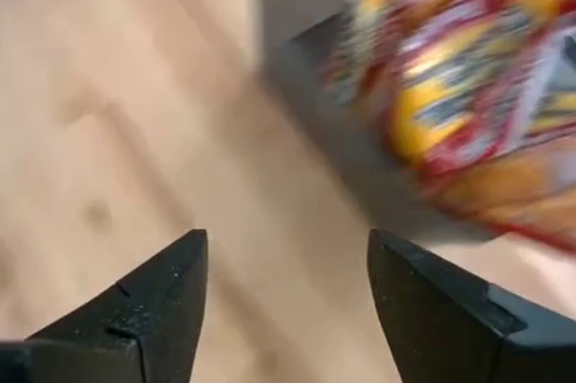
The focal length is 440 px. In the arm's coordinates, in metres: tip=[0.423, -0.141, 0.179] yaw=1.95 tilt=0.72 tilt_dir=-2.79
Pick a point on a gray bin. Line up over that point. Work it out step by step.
Gray bin: pixel (359, 160)
Spot straight below the gripper: (269, 310)
Error right in the picture ≈ 0.052 m
Error up in the picture ≈ 0.082 m
Picture right, in the arm's axes = (cos(yaw), sin(yaw)) = (cos(1.95), sin(1.95)) = (-0.370, 0.929)
Picture up, in the arm's axes = (-sin(yaw), cos(yaw)) = (-0.929, -0.370)
Move = error right * picture right + error up * picture up = 0.052 * (-0.370, 0.929) + 0.082 * (-0.929, -0.370) = (-0.095, 0.018) m
New position = tip + move = (0.423, -0.141) + (-0.095, 0.018) = (0.328, -0.123) m
Length of the move = sqrt((-0.095)^2 + 0.018^2) = 0.097 m
Already lined up (within 0.02 m)? 0.097 >= 0.02, so no
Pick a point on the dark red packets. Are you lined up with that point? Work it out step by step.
Dark red packets: pixel (474, 87)
Spot straight below the gripper: (269, 310)
Error right in the picture ≈ 0.100 m
Error up in the picture ≈ 0.100 m
Picture right, in the arm's axes = (cos(yaw), sin(yaw)) = (cos(1.95), sin(1.95)) = (-0.370, 0.929)
Picture up, in the arm's axes = (-sin(yaw), cos(yaw)) = (-0.929, -0.370)
Move = error right * picture right + error up * picture up = 0.100 * (-0.370, 0.929) + 0.100 * (-0.929, -0.370) = (-0.130, 0.056) m
New position = tip + move = (0.423, -0.141) + (-0.130, 0.056) = (0.293, -0.085) m
Length of the move = sqrt((-0.130)^2 + 0.056^2) = 0.142 m
Lined up (within 0.02 m)? 0.142 >= 0.02, so no
